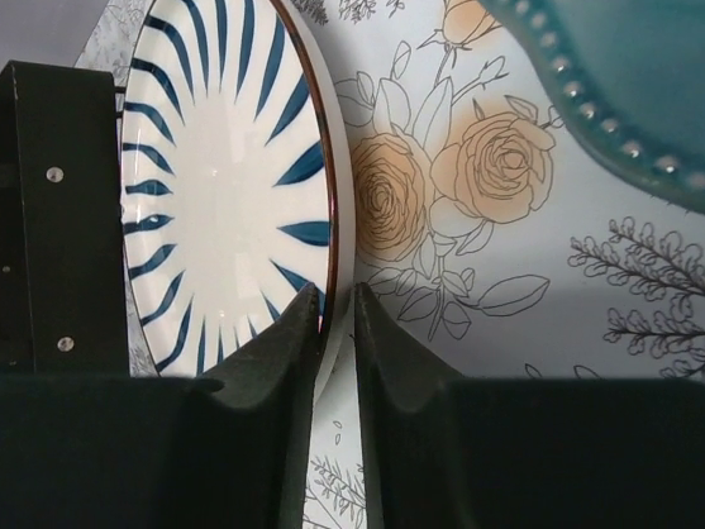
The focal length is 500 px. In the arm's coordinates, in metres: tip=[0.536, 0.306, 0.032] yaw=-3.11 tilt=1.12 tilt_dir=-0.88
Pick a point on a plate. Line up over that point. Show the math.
Plate: at (237, 203)
Going straight down, the gripper lands at: (362, 290)
Error right in the image ≈ -0.077 m
Error up in the image ≈ 0.025 m
Image right, in the arm's axes = (cos(yaw), sin(yaw)) = (cos(-3.11), sin(-3.11)) = (-1.000, -0.032)
Image up, in the arm's axes = (-sin(yaw), cos(yaw)) = (0.032, -1.000)
Move = error right × image right + error up × image up = -0.077 × (-1.000, -0.032) + 0.025 × (0.032, -1.000) = (0.078, -0.023) m
Goal = tip + move = (0.536, 0.306) + (0.078, -0.023) = (0.614, 0.283) m
Length of the move = √(0.078² + (-0.023)²) = 0.081 m
Lined up to begin with (within 0.02 m)? 0.081 ≥ 0.02, so no
